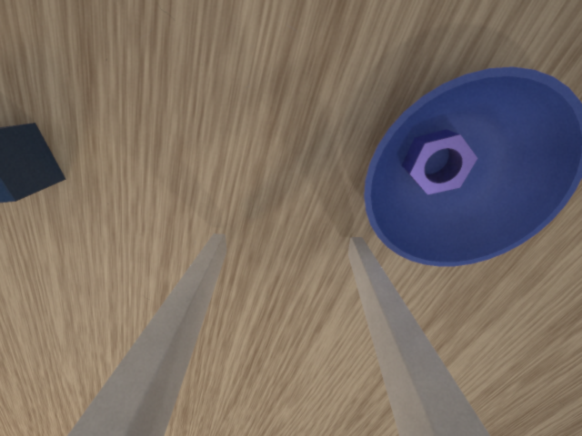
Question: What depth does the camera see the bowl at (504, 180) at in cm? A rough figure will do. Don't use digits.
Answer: fourteen centimetres

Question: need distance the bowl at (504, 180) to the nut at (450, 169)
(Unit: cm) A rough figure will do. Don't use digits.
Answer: three centimetres

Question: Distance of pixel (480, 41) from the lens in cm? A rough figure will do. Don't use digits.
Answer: twelve centimetres

